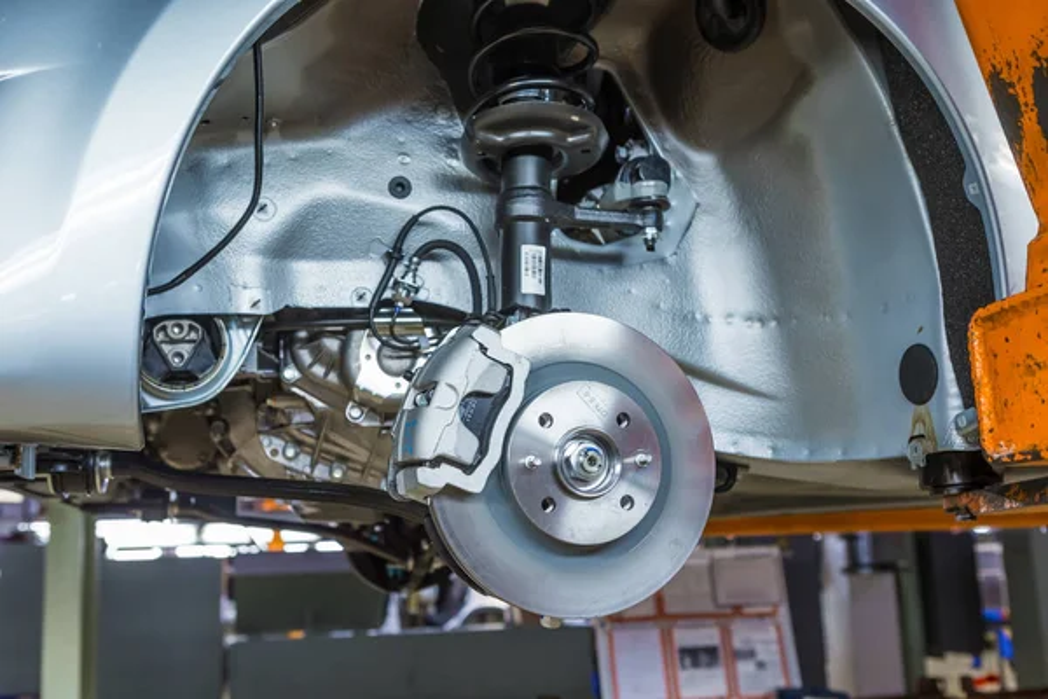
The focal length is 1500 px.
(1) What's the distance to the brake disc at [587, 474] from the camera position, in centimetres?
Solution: The estimated depth of the brake disc at [587, 474] from the camera is 129.4 centimetres.
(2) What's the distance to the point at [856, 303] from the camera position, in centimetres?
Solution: The estimated depth of the point at [856, 303] from the camera is 156.5 centimetres.
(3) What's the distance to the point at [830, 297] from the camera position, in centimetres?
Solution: The estimated depth of the point at [830, 297] from the camera is 159.0 centimetres.
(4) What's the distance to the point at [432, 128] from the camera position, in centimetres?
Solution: The estimated depth of the point at [432, 128] from the camera is 157.6 centimetres.
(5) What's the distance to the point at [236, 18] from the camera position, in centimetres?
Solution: The estimated depth of the point at [236, 18] from the camera is 125.0 centimetres.
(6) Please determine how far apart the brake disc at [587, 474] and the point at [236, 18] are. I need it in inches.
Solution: The Euclidean distance from the brake disc at [587, 474] to the point at [236, 18] measures 19.1 inches.
